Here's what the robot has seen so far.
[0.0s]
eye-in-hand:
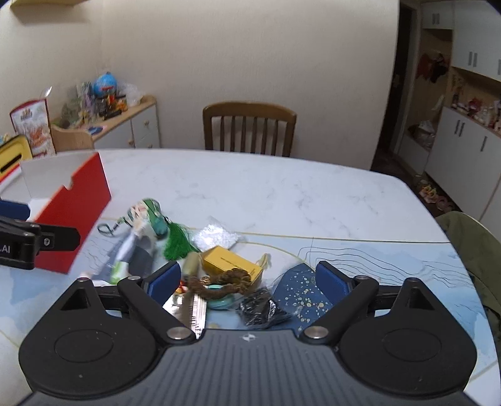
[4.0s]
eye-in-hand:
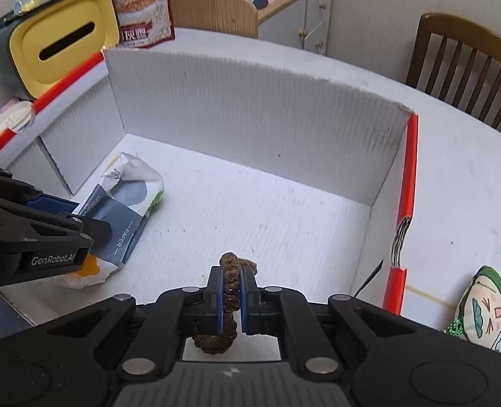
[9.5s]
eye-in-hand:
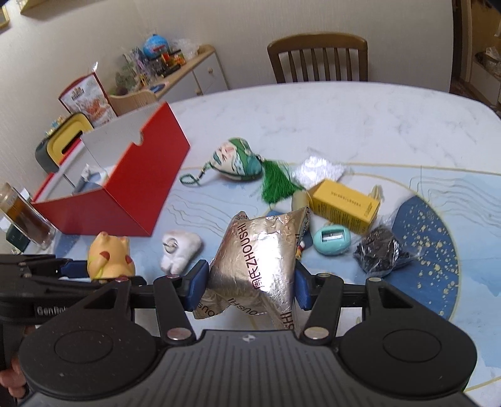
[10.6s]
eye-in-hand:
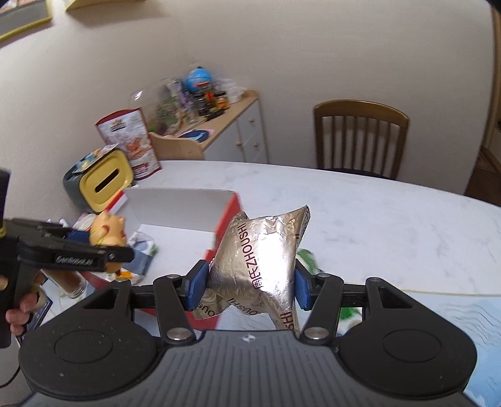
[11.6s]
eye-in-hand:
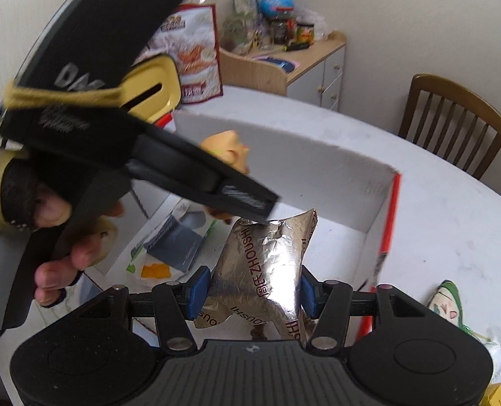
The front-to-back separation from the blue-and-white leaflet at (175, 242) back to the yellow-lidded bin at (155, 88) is 0.169 meters.
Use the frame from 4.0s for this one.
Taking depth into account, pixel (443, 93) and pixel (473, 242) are 0.802 meters apart.
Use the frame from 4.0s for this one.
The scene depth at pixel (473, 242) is 0.247 meters.
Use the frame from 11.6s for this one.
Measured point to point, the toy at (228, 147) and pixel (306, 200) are 0.137 meters apart.
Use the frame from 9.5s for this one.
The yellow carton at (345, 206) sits 0.224 meters from the camera.
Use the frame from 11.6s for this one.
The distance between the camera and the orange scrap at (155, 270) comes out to 0.226 meters.
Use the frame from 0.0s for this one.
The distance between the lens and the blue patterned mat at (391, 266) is 0.318 meters.
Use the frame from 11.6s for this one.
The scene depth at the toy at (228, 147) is 0.195 meters.
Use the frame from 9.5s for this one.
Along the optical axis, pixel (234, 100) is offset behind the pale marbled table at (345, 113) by 0.144 meters.
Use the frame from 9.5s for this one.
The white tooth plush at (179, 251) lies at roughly 0.257 meters from the camera.
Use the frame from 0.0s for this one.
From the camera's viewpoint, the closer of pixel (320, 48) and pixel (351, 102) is pixel (320, 48).
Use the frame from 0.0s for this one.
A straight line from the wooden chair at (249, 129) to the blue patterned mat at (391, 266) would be 0.975 meters long.
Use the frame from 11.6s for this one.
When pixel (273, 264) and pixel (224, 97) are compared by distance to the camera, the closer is pixel (273, 264).
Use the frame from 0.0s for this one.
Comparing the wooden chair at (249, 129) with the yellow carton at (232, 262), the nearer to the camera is the yellow carton.
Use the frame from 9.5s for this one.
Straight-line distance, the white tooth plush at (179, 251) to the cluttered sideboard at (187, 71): 0.836 meters.
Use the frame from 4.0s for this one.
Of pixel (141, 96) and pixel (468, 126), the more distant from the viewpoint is pixel (468, 126).
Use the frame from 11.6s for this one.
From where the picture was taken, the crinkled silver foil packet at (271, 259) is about 0.119 meters away.
